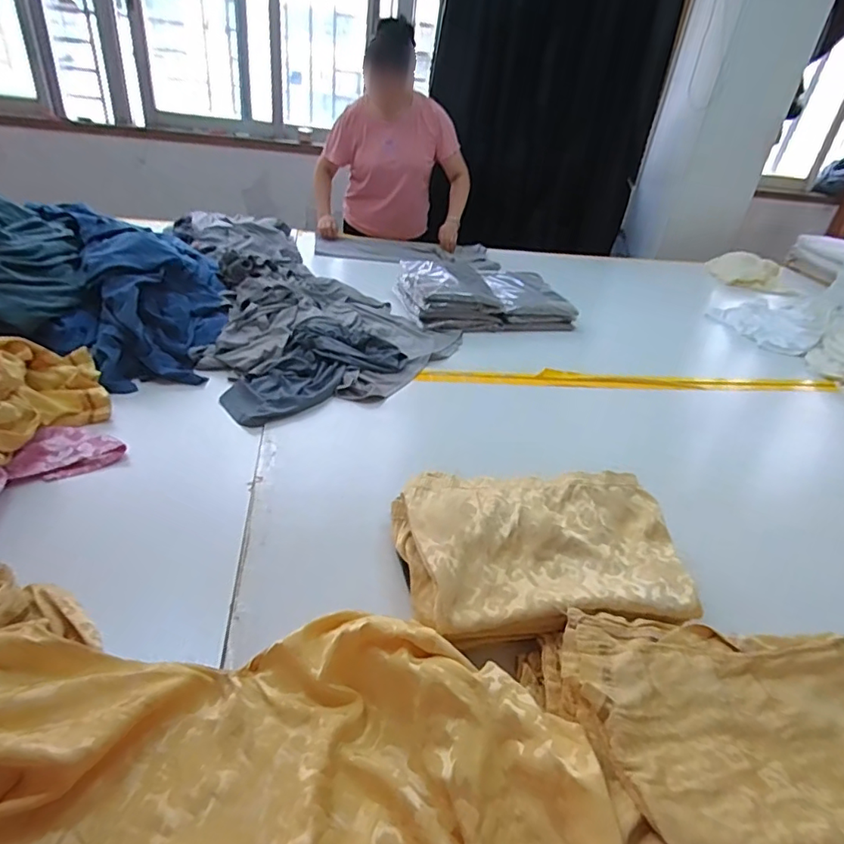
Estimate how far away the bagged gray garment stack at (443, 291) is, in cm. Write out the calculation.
Edges: (400, 298), (498, 298)
Physical span ≈ 30.9 cm
Apparent span = 498 − 400 = 98 px
Focal length ≈ 540 px
Depth = focal length × physical span / apparent span = 540 × 30.9 / 98 = 170.3 cm
